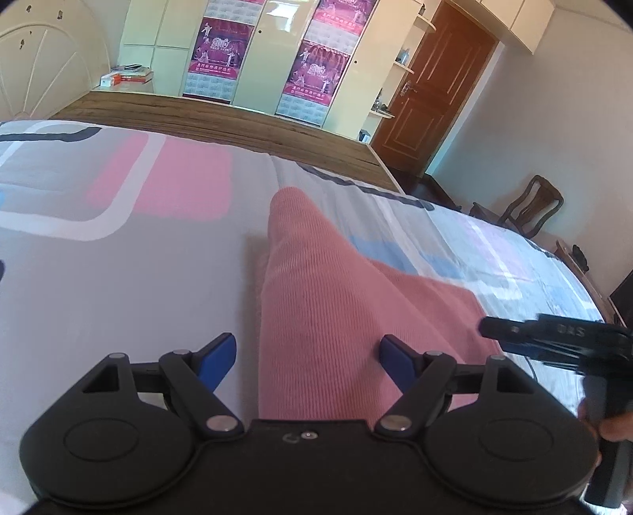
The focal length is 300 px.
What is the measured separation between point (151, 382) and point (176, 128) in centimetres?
141.6

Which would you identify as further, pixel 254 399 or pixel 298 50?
pixel 298 50

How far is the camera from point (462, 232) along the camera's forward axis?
45.5 centimetres

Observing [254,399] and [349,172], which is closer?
[254,399]

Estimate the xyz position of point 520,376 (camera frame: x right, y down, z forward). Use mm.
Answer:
(68, 36, 71)

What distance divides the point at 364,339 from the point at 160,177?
0.885 feet

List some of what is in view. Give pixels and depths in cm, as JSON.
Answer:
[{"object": "pink ribbed-knit garment", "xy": [336, 317], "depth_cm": 14.2}, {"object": "patterned bedsheet", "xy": [118, 258], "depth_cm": 19.1}]

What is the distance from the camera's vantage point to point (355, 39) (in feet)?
5.654

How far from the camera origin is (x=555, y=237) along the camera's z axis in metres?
1.735

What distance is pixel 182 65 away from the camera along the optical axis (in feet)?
5.438

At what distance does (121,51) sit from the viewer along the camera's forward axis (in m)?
1.406

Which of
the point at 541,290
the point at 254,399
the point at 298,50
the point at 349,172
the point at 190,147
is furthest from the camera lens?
the point at 298,50

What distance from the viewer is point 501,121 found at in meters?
2.296

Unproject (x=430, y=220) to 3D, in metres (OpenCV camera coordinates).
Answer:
(0.195, -0.073, 0.436)

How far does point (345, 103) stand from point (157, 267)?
2387 mm

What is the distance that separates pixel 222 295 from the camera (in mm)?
206

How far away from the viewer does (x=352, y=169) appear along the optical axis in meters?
1.438

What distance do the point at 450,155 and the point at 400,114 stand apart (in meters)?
0.852
